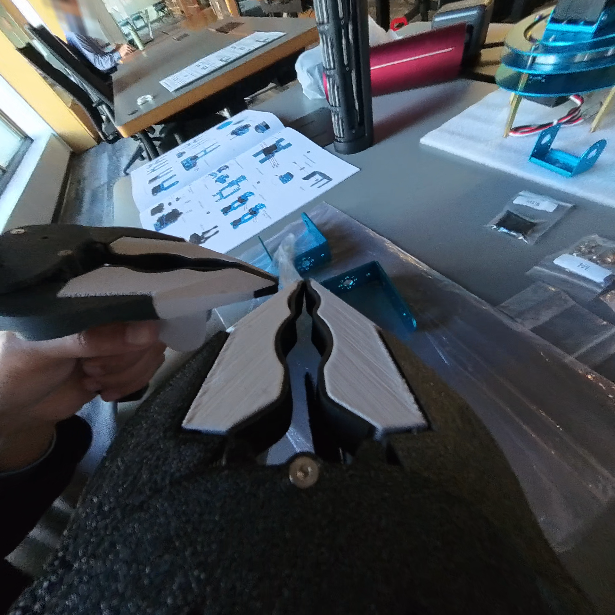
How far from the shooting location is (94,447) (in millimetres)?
220

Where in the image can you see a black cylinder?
(349, 83)

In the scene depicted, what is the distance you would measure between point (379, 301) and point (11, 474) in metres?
0.291

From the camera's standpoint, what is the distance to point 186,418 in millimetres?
66

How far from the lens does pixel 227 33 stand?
3.914 ft

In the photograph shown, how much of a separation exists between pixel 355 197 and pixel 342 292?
0.139m

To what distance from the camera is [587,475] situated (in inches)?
5.17

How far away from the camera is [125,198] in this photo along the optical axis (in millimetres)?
479

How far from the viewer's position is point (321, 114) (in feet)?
1.476

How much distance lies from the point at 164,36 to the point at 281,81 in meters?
2.949

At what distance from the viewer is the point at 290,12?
214.9 centimetres

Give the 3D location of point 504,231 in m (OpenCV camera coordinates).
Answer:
(0.171, -0.066, 0.224)

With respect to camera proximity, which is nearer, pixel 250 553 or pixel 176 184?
pixel 250 553

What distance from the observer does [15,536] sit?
0.620 ft

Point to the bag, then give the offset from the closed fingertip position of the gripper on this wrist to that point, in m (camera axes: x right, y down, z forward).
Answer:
[286,253], offset (-0.012, -0.019, 0.011)

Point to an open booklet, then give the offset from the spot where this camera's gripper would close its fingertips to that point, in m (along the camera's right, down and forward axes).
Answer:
(233, 176), offset (-0.115, -0.188, 0.249)

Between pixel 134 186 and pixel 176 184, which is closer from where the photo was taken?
pixel 176 184

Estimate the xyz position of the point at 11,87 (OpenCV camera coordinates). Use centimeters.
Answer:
(-340.7, -252.9, 297.2)

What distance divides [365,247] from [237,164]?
288 mm
